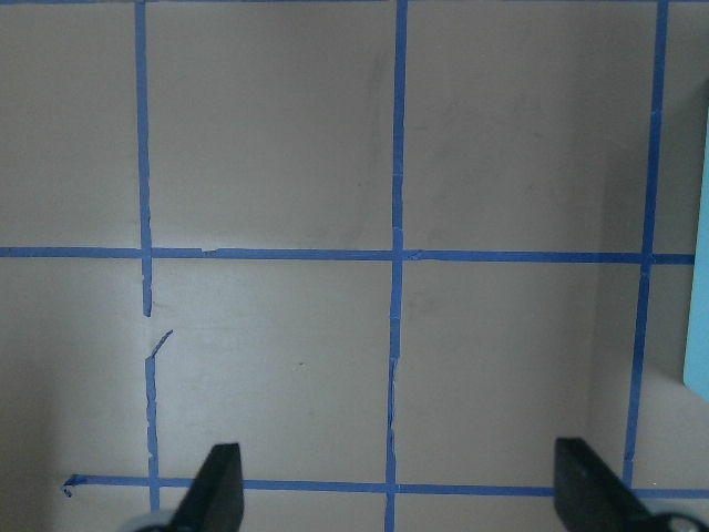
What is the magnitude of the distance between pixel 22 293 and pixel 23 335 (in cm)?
4.4

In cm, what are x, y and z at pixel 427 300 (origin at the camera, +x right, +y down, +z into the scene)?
(6.9, 3.4, 50.6)

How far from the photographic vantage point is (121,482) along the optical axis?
53.9cm

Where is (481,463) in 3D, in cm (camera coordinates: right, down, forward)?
(12.7, 20.1, 52.4)

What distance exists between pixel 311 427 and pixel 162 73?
37.5 centimetres

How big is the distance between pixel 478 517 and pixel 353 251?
304mm

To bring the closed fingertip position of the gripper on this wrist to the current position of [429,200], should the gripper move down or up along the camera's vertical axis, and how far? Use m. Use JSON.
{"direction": "up", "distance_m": 0.121}

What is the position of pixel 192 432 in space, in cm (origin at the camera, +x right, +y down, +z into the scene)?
(-16.9, 17.2, 53.0)

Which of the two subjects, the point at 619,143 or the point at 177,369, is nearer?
the point at 619,143

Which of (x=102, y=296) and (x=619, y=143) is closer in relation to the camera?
(x=619, y=143)

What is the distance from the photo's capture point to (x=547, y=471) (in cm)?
52.3

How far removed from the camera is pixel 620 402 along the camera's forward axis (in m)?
0.512

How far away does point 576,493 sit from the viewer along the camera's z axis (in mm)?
130

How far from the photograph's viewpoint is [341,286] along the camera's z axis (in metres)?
0.506

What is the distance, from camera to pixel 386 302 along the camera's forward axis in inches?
19.96

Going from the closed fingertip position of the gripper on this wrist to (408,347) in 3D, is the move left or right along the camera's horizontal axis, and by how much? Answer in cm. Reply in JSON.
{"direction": "right", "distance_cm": 3.9}

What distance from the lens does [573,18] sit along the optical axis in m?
0.469

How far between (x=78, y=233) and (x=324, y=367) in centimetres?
27.7

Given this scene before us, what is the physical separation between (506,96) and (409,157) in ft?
0.346

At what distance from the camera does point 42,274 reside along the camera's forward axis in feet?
1.687

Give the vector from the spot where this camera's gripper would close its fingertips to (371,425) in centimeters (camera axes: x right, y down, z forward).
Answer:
(0.3, 10.4, 36.3)

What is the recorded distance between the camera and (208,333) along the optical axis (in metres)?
0.517

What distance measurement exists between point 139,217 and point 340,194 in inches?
7.83

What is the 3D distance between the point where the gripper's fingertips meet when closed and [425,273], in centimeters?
35.0
